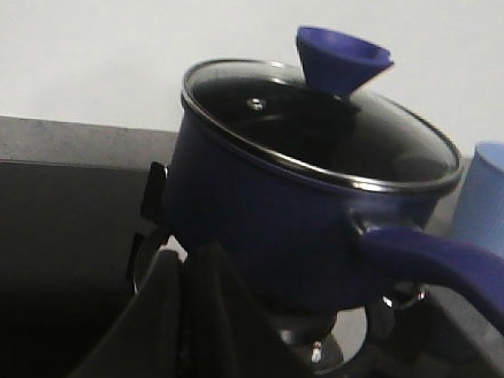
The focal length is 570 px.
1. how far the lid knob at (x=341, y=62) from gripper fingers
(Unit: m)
0.210 meters
